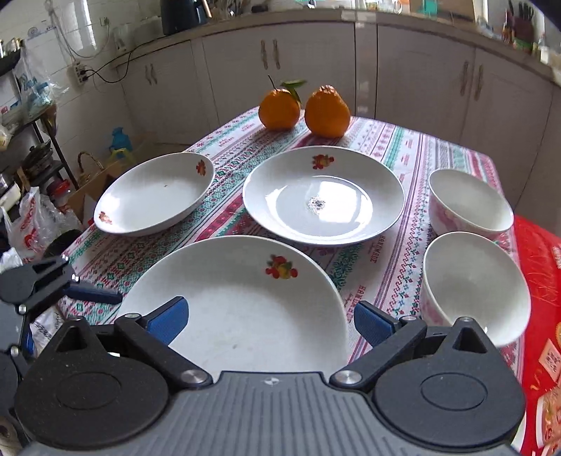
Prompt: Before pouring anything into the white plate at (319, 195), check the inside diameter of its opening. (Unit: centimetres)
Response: 17.2 cm

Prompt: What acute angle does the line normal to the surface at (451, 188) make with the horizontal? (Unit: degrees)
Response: 35 degrees

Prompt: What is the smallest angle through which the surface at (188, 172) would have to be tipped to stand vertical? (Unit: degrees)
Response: 48 degrees

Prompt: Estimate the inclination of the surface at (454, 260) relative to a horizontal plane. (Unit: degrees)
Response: 58 degrees

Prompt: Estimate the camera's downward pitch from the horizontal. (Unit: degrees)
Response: 44 degrees

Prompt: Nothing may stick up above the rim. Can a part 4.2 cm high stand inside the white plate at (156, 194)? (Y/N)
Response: N

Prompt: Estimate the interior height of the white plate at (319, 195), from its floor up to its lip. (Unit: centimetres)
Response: 3.0 cm

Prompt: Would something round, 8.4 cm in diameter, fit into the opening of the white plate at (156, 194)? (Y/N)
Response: Y

